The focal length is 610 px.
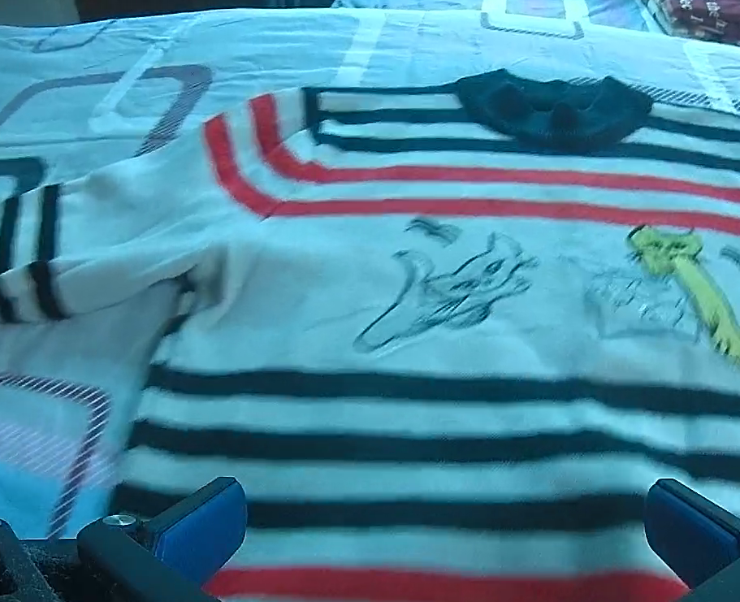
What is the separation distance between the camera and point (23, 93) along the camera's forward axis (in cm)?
59.5

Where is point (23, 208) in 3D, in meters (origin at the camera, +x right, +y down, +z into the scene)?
(-0.282, -0.078, 0.430)

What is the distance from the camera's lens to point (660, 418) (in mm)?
264

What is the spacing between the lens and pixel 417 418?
27.7cm

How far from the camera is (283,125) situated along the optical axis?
0.45 metres

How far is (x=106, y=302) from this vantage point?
35.4cm

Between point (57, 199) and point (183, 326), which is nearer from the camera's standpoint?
point (183, 326)

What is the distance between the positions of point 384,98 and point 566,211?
19.1cm

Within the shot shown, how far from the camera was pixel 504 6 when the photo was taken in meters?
1.39

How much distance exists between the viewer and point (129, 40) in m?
0.66

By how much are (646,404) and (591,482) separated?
0.195ft

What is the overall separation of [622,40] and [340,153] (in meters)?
0.36

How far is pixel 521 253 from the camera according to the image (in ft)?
1.14

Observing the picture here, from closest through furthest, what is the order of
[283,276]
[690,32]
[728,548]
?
[728,548]
[283,276]
[690,32]

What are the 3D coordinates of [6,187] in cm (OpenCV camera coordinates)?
(-33.2, -10.6, 47.2)

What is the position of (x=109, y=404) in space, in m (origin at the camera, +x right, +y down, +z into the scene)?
(-0.145, 0.054, 0.311)

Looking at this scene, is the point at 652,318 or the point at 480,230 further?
the point at 480,230

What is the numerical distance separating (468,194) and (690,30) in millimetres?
1171

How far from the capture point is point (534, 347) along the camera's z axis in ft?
0.98

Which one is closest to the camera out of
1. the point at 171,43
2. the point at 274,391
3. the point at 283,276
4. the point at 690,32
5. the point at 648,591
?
the point at 648,591

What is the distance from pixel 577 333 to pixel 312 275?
0.489ft

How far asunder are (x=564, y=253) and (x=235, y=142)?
255mm

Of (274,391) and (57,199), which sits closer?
(274,391)
